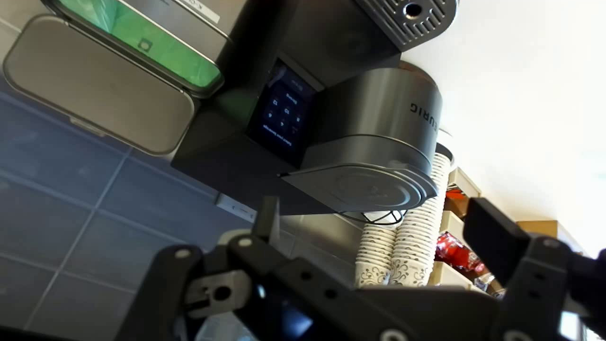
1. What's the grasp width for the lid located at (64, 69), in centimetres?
Something like 10.8 centimetres.
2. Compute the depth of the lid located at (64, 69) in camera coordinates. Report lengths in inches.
The depth is 18.6 inches.
